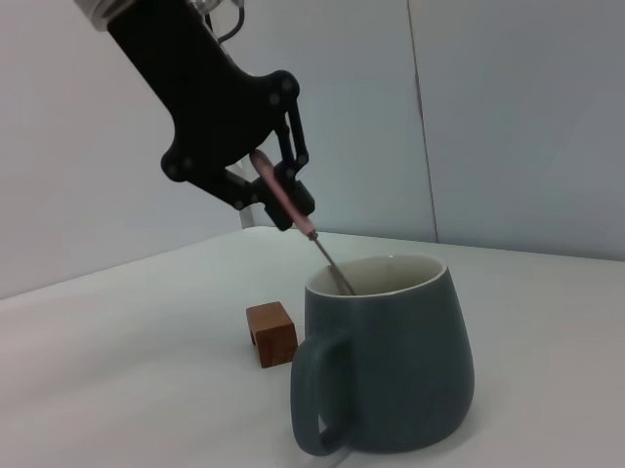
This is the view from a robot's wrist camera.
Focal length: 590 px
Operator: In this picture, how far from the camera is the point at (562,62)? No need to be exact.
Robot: 0.55 meters.
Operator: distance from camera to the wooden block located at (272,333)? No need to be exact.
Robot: That's 0.43 meters.
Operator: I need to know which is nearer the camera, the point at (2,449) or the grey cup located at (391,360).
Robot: That would be the grey cup located at (391,360).
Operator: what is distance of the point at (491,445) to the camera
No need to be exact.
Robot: About 0.31 meters.
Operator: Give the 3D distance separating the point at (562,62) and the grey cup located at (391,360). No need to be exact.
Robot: Looks like 0.39 meters.
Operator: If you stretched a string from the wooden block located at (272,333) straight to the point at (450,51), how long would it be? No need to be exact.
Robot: Just about 0.38 meters.
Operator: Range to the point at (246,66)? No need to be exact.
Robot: 0.93 meters.
